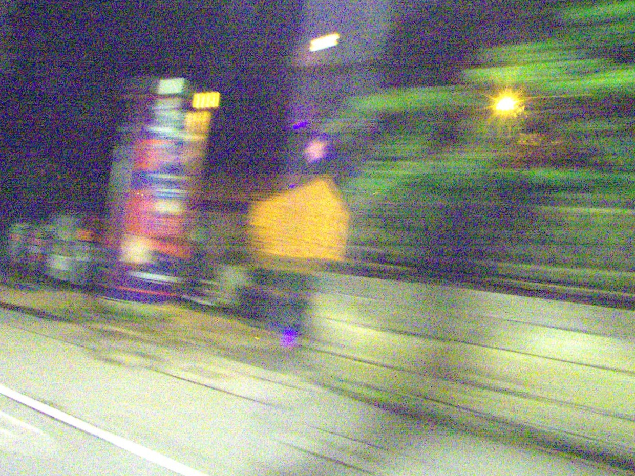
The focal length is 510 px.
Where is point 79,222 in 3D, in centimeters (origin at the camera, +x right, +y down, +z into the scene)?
(-614, -39, 1262)

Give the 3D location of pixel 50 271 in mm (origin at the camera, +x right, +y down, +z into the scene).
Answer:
(-7214, 861, 13164)

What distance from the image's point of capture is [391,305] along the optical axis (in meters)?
5.64

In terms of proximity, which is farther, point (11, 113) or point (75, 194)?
point (11, 113)

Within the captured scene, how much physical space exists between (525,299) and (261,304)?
7174 mm

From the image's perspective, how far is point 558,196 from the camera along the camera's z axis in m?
5.20

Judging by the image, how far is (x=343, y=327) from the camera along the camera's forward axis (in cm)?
586

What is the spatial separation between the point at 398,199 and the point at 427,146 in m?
0.88

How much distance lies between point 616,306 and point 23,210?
17615 mm

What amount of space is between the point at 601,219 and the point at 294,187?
11011 millimetres

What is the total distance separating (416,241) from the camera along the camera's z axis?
6.16 meters

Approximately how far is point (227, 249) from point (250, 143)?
18068mm

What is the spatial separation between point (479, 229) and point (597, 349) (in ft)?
5.07

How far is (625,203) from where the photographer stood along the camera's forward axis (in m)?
4.96

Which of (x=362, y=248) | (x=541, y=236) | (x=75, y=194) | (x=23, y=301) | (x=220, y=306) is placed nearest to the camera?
(x=541, y=236)

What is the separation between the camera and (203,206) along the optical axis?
14.3 meters

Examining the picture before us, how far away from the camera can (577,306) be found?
4841mm

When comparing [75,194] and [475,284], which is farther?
[75,194]

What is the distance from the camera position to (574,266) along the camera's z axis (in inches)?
198

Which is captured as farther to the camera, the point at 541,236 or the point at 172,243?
the point at 172,243

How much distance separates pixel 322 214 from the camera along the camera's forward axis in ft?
9.66

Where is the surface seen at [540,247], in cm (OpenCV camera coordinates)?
(234, 10, 552)

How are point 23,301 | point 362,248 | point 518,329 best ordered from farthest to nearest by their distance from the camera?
point 23,301, point 362,248, point 518,329
